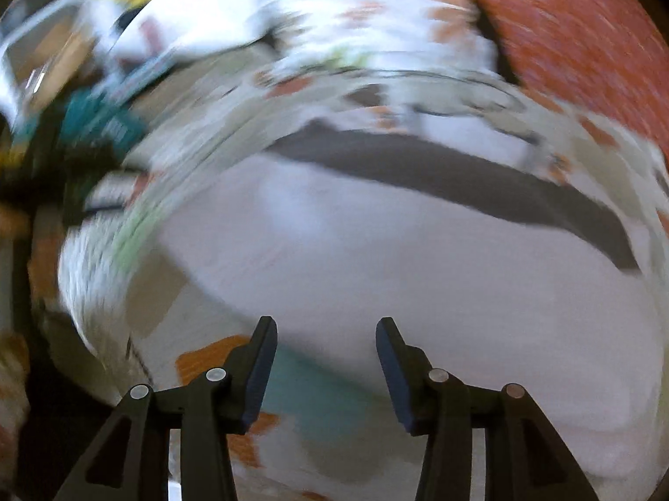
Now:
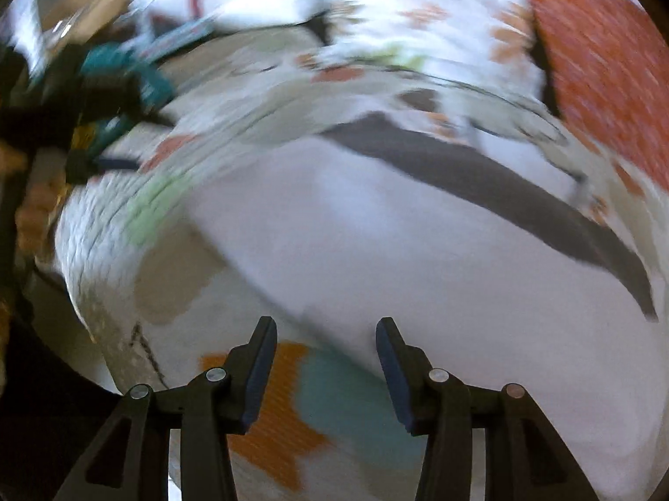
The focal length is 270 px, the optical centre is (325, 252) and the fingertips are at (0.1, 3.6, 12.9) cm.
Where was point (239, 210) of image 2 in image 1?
[199, 232]
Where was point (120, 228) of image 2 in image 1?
[110, 261]
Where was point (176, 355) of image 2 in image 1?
[159, 361]
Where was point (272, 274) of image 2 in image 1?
[230, 288]
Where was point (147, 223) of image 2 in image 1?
[130, 252]
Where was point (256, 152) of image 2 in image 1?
[213, 176]
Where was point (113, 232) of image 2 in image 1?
[104, 265]
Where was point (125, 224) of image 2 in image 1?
[113, 256]
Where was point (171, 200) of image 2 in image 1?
[147, 230]
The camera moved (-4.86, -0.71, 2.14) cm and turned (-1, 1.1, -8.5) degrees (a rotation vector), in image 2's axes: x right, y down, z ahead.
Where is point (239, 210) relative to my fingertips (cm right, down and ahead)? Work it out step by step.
Same point in image 1: (199, 232)
Lens distortion: too large to triangulate
Depth by eye ≈ 21.6 cm
Right of the camera ≈ -7.2 cm
Down from the camera ≈ -3.5 cm
Offset = (right, down, depth) − fingertips = (-7.2, -3.5, 21.6) − (0.1, 3.6, 12.9) = (-7.3, -7.1, 8.7) cm
If I closed now, would that point be between the fingertips? no
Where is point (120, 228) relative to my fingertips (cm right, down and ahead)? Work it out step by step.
Same point in image 1: (110, 261)
Lens distortion: too large to triangulate
Depth by eye ≈ 22.3 cm
Right of the camera ≈ -21.6 cm
Down from the camera ≈ -2.5 cm
Offset = (right, down, depth) − fingertips = (-21.6, -2.5, 22.3) − (0.1, 3.6, 12.9) = (-21.7, -6.1, 9.4) cm
If I closed now, would that point be between the fingertips? no
